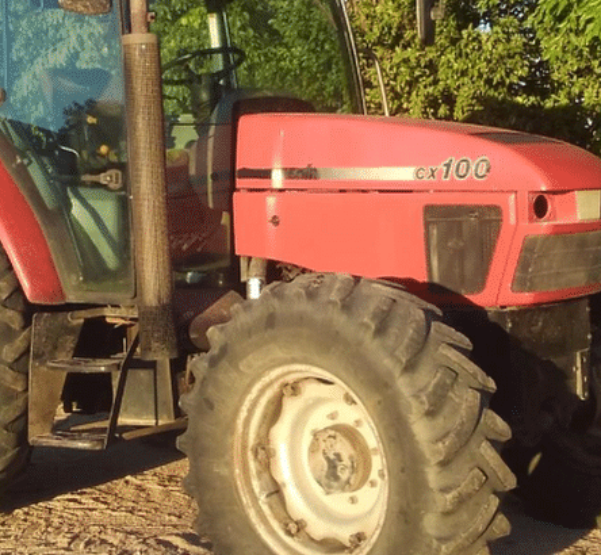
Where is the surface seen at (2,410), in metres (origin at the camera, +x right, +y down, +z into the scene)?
(-1.06, 0.47, 4.59)

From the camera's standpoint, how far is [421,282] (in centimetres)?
431

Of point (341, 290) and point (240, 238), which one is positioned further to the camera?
point (240, 238)

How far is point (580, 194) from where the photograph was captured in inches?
170

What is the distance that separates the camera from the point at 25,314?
15.4 feet

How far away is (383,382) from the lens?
357 centimetres

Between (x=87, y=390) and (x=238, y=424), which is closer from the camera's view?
(x=238, y=424)

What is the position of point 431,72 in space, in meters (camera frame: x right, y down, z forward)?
(1.03, -1.61, 10.09)

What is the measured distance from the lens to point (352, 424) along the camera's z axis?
154 inches

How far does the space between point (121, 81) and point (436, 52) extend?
5.75 meters

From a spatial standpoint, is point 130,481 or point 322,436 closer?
point 322,436

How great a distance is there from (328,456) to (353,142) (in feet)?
3.57

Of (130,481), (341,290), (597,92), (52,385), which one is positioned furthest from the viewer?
(597,92)

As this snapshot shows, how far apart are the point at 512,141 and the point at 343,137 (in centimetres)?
57

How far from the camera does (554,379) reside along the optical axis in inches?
169

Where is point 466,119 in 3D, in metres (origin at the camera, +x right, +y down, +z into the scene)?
(1.32, -1.26, 10.23)

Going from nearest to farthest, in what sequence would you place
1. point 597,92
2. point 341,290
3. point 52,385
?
point 341,290, point 52,385, point 597,92

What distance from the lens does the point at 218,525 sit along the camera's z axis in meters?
3.97

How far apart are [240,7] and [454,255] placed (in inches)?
55.2

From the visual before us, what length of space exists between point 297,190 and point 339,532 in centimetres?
124

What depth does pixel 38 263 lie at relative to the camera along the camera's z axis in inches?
183

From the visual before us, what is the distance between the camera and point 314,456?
3.96 meters

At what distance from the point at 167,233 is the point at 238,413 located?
725 millimetres
